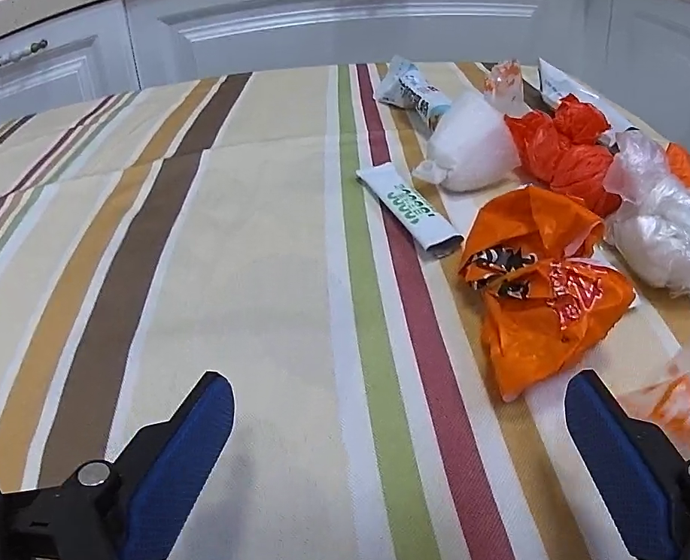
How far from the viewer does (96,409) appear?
0.509 feet

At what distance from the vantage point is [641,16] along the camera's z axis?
54.6cm

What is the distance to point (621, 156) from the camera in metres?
0.175

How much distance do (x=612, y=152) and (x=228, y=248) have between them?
199mm

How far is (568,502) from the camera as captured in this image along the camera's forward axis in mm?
114

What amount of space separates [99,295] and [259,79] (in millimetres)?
329

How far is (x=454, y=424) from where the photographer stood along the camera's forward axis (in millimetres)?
142

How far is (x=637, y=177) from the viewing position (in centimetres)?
17.4

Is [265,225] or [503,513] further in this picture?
[265,225]

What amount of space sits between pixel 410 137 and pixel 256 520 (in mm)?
258

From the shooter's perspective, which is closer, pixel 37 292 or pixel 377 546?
pixel 377 546

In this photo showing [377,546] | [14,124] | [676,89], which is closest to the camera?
[377,546]

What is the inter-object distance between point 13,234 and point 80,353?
154 mm

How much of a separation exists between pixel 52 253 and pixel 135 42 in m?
0.526

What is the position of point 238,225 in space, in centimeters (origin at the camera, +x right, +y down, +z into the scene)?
(-5.6, -2.8, 23.8)

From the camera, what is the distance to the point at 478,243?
17.6cm

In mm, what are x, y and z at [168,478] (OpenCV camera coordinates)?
(-37, 40, 84)

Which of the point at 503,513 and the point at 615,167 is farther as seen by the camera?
the point at 615,167

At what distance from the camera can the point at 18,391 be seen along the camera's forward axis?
6.34 inches

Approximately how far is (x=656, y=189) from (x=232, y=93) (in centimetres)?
37.8

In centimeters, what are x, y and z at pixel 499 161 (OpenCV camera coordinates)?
(8.4, -6.5, 23.8)

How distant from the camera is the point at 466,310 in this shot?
0.588 ft

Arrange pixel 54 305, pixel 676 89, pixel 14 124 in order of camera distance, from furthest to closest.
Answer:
pixel 676 89, pixel 14 124, pixel 54 305
